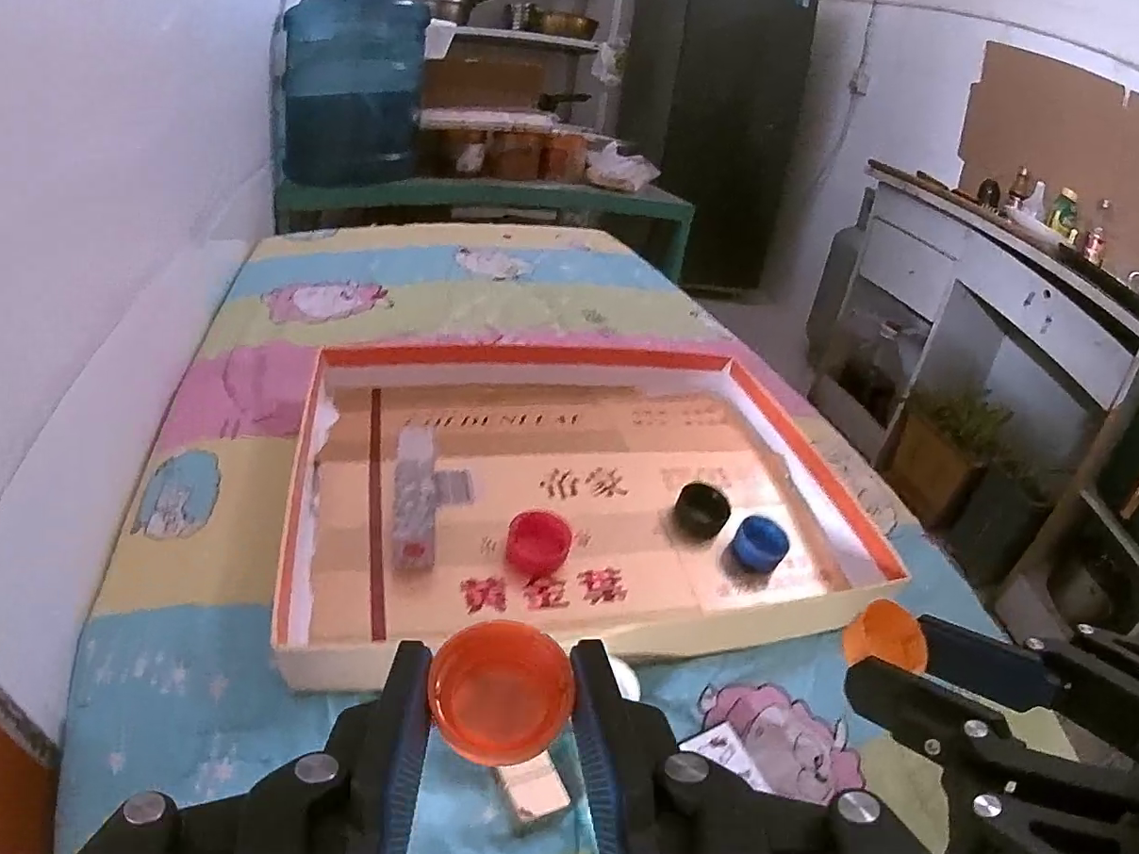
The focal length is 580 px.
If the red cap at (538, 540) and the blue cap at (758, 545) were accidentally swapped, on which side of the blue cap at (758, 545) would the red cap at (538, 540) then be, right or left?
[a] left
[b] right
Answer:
[b] right
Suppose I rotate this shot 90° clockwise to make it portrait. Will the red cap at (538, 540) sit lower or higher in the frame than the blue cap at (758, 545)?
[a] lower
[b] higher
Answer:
[b] higher
